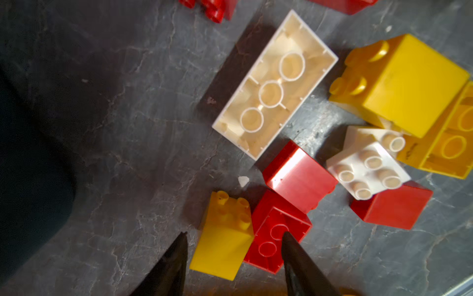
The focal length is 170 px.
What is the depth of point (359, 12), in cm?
9.5
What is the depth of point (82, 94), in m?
0.11
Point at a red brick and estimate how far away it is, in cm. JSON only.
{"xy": [268, 231], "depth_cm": 11.7}
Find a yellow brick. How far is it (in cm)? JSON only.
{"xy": [222, 246], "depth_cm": 10.6}
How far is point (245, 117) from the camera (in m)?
0.09
